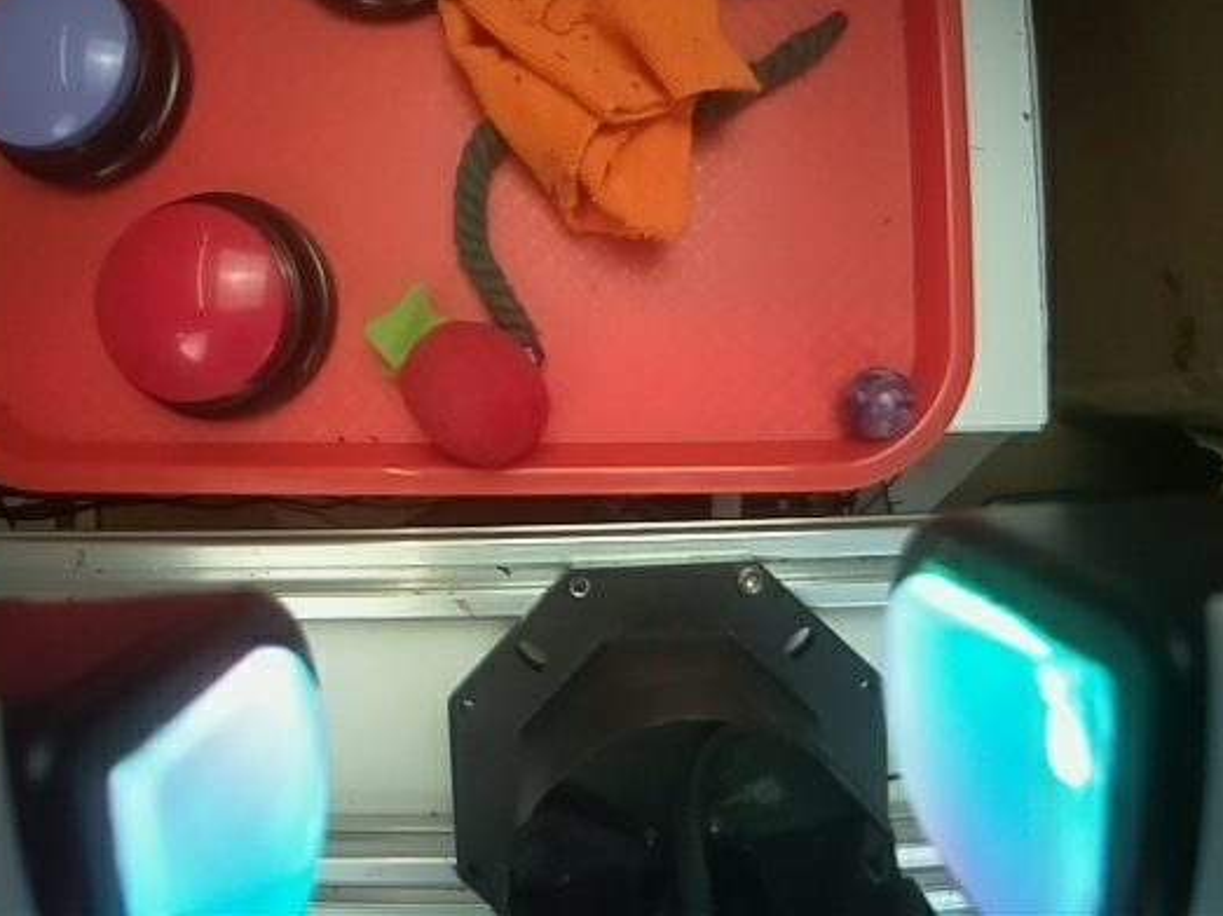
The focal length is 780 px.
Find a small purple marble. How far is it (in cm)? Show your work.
Position in the image: (879, 401)
Edges: (878, 368), (878, 441)
Apparent span = 441 - 368 = 73 px
Real span ~ 2.7 cm
Depth = focal length * real span / apparent span = 780 * 2.7 / 73 = 28.8 cm
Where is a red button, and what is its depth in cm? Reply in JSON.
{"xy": [207, 298], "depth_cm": 27.0}
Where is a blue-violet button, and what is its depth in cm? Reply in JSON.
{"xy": [59, 59], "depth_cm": 27.6}
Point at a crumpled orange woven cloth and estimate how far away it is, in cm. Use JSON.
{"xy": [600, 71], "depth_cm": 26.6}
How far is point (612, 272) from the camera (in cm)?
30.0
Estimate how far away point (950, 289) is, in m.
0.29
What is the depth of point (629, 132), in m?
0.27
